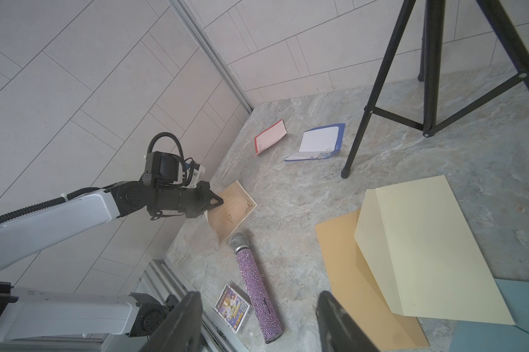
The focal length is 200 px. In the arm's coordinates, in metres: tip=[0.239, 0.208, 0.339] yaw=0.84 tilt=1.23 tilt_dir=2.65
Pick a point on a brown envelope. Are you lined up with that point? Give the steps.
Brown envelope: at (393, 331)
Where the gripper would land if lowered vertically: (374, 346)
Offset right in the image ~ 0.033 m
Offset up in the image ~ 0.017 m
Image right, in the arm's axes = (cos(yaw), sin(yaw)) = (cos(0.84), sin(0.84)) = (0.667, 0.745)
Image up, in the arm's axes = (-sin(yaw), cos(yaw)) = (-0.745, 0.667)
Move = offset right * image right + offset up * image up = 0.033 * (0.667, 0.745) + 0.017 * (-0.745, 0.667) = (0.009, 0.036) m
Target = tip + move = (0.239, 0.208) + (0.009, 0.036) = (0.248, 0.244) m
Distance to move = sqrt(0.009**2 + 0.036**2) = 0.037 m
Lined up (within 0.02 m)? 0.037 >= 0.02, so no
